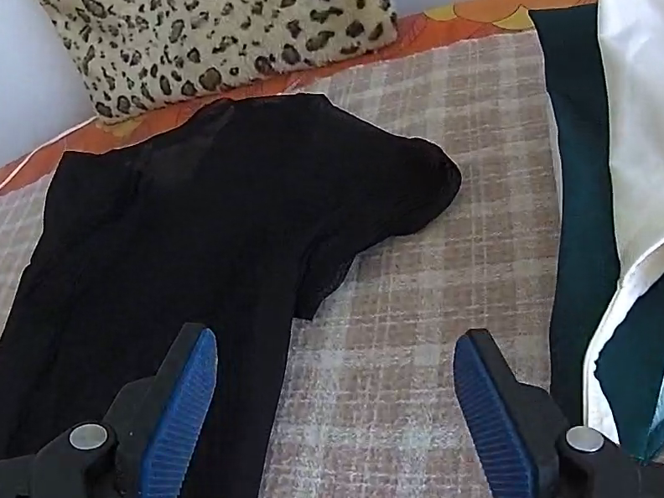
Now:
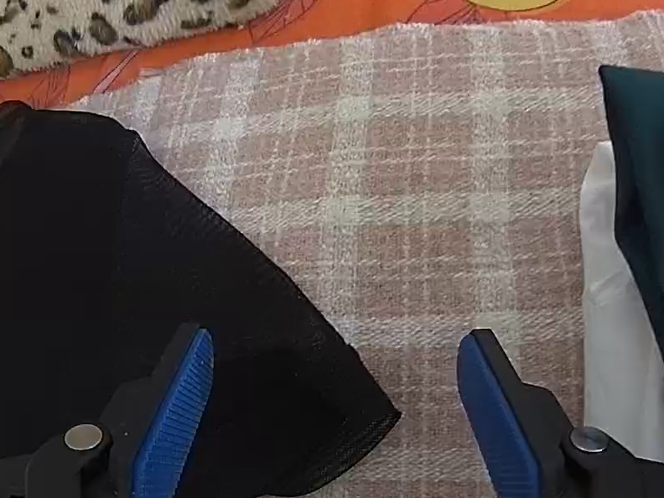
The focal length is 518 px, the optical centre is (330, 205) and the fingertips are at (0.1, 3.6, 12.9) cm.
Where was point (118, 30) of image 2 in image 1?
[301, 54]
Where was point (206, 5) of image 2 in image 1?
[356, 38]
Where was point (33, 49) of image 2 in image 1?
[238, 69]
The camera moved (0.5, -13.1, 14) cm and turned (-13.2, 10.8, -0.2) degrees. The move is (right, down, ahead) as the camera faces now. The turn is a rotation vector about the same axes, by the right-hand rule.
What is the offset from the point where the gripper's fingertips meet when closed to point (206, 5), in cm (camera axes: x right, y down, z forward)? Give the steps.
Same point in image 1: (356, 38)
Lens distortion: noticeable, but triangulation still works here
Without the rotation = (356, 38) rotated by (13.2, -10.8, 0.2) degrees = (256, -110)
Disparity in y = -110 - 5 = -115 px
Pixels from centre = -110 - 205 = -315 px
Depth = (focal length * move down - pixels from centre * move ahead) / disparity = (518 * (-13.1) - (-315) * 14) / (-115) = (-6785.8 - (-4410)) / (-115) = -2375.8 / (-115) = 20.7 cm
Right of the camera ≈ -5.3 cm
Down from the camera ≈ -8.6 cm
Offset = (right, down, depth) - fingertips = (-5.3, -8.6, 20.7) - (0.1, 3.6, 12.9) = (-5.4, -12.2, 7.8) cm
Between the fingers? no
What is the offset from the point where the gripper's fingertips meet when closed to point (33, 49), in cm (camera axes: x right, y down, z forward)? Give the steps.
Same point in image 1: (238, 69)
Lens distortion: too large to triangulate
Depth ≈ 24.3 cm
Right of the camera ≈ -16.4 cm
Down from the camera ≈ -8.6 cm
Offset = (right, down, depth) - fingertips = (-16.4, -8.6, 24.3) - (0.1, 3.6, 12.9) = (-16.5, -12.2, 11.4) cm
Between the fingers? no
